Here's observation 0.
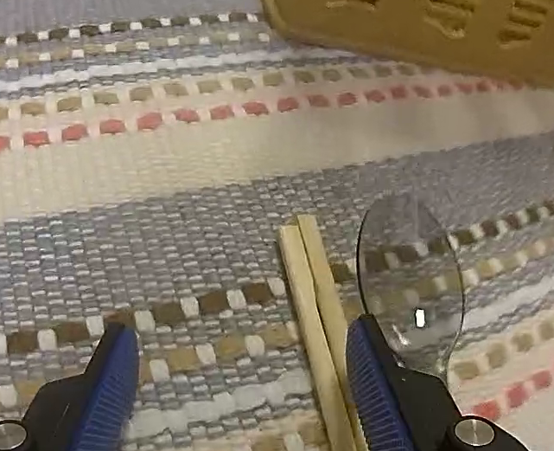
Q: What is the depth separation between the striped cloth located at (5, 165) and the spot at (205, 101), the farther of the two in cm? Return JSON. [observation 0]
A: {"answer_cm": 3.5}
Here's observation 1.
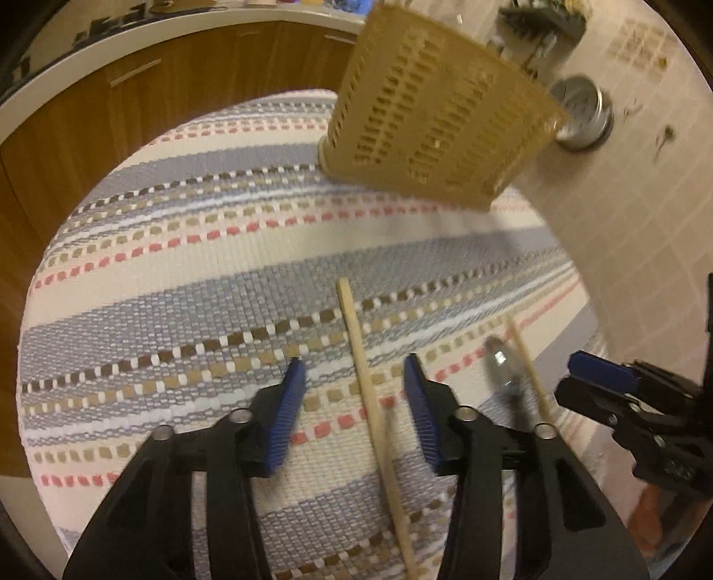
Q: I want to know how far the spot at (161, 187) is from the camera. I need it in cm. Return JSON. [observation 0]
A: {"answer_cm": 16.1}
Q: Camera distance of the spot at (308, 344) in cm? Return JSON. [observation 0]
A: {"answer_cm": 14.1}
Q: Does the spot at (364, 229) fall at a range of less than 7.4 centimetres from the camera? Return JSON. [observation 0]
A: {"answer": false}
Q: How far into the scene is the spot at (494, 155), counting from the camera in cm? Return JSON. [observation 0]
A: {"answer_cm": 20.9}
